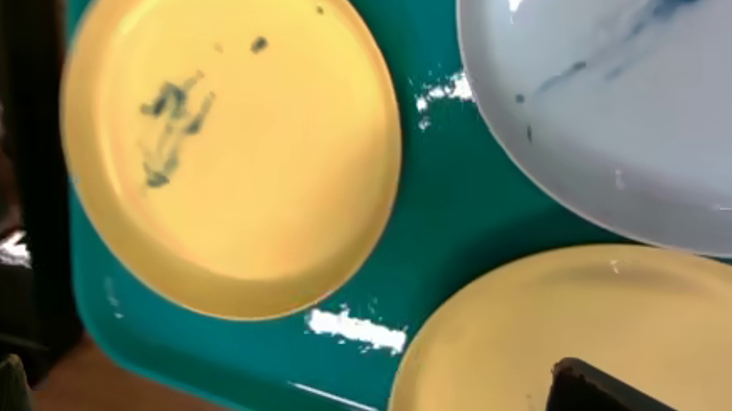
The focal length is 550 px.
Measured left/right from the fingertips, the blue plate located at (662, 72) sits 0.140 m right.
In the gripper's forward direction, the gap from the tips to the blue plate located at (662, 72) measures 0.130 m.
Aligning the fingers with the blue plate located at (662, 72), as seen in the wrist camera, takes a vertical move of 0.026 m up.
